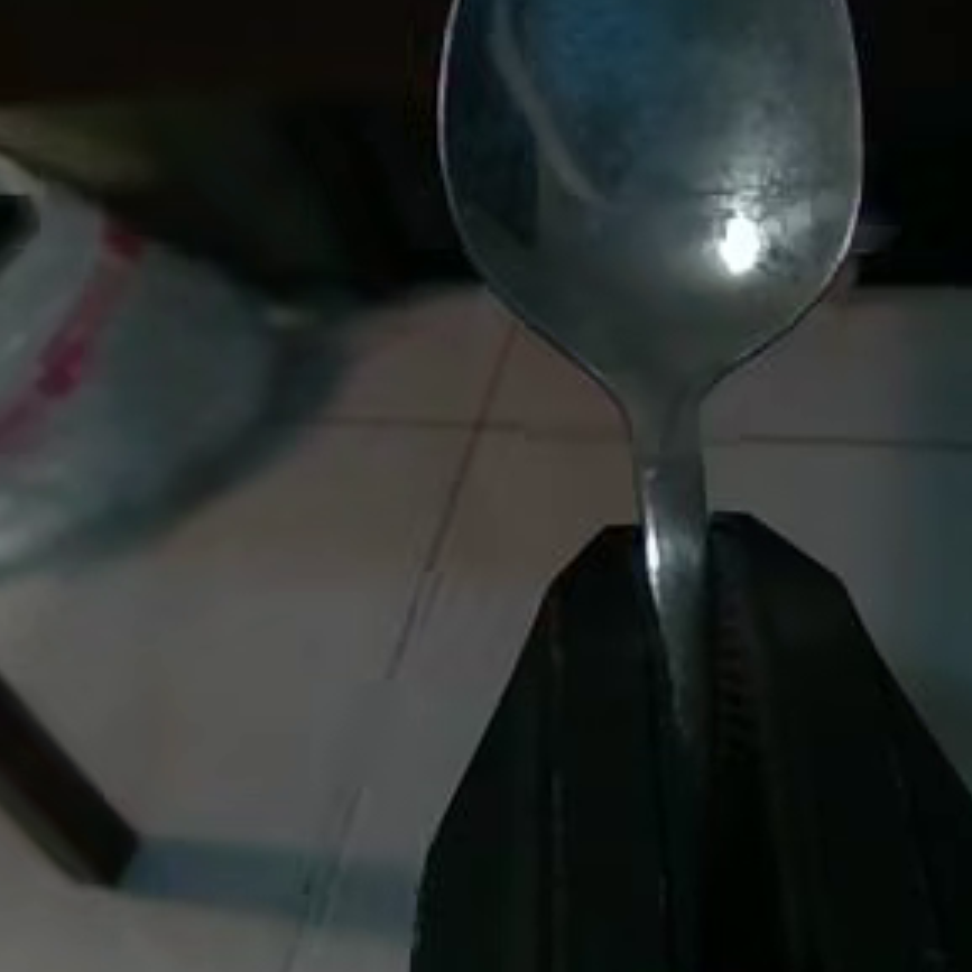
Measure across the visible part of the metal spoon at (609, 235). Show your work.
Physical size ≈ 3.7 cm
Endpoints: (459, 235), (852, 235)
Size in pixels = 852 - 459 = 393 px
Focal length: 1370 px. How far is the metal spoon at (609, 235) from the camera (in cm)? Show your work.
Depth = focal length × physical size / size in pixels = 1370 × 3.7 / 393 = 12.9 cm
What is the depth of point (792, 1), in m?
0.12
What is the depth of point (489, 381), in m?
1.16
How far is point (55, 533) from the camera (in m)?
1.08
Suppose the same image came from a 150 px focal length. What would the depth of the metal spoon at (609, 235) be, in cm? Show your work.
Depth = focal length × physical size / size in pixels = 150 × 3.7 / 393 = 1.4 cm
